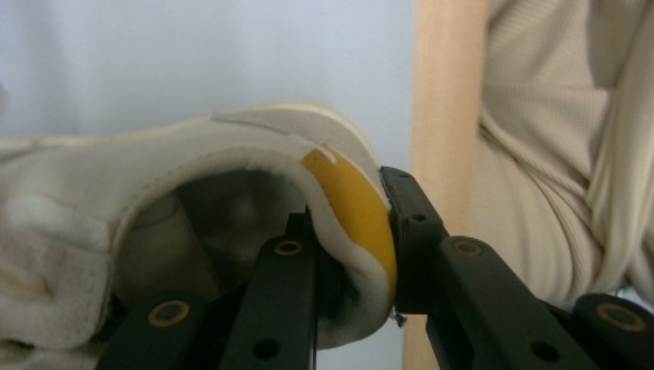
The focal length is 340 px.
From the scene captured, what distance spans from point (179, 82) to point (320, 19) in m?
0.06

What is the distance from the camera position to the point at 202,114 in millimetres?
134

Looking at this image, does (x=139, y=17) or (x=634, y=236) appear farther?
(x=634, y=236)

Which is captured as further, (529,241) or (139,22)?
(529,241)

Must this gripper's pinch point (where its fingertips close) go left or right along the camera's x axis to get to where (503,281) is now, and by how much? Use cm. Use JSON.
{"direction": "right", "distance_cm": 2.4}

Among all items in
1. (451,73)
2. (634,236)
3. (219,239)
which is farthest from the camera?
(634,236)

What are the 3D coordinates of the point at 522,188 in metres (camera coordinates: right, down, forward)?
(0.139, 0.002, 0.238)

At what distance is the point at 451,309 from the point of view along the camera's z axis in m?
0.07

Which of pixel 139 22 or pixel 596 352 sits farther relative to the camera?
pixel 139 22

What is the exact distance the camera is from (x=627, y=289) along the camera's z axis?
0.23 metres

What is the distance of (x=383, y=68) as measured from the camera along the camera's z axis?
138 millimetres

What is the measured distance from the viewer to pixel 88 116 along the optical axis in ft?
0.43

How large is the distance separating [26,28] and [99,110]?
0.04 metres

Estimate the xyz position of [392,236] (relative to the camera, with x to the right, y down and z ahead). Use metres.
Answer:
(0.016, 0.013, 0.082)

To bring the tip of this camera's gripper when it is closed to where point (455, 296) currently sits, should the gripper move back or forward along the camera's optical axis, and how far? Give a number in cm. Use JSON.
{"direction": "back", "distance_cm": 4.9}

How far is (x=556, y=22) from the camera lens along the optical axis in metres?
0.21

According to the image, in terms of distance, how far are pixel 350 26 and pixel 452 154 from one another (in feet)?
0.29

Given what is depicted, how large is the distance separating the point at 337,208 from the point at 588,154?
0.717 feet

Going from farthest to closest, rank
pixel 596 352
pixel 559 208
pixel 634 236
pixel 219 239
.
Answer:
pixel 559 208 → pixel 634 236 → pixel 219 239 → pixel 596 352

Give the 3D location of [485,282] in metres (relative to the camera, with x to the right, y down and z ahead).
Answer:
(0.030, 0.018, 0.063)

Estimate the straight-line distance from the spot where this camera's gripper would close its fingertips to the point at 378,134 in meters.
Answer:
0.04

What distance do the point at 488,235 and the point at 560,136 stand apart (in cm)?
8.0

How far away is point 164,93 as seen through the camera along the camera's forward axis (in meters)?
0.13

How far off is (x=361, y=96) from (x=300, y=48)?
3.1 centimetres

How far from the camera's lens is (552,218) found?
0.23m

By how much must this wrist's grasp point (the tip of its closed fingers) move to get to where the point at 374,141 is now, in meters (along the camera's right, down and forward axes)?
(0.011, -0.027, 0.031)

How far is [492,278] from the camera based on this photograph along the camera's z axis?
0.210 feet
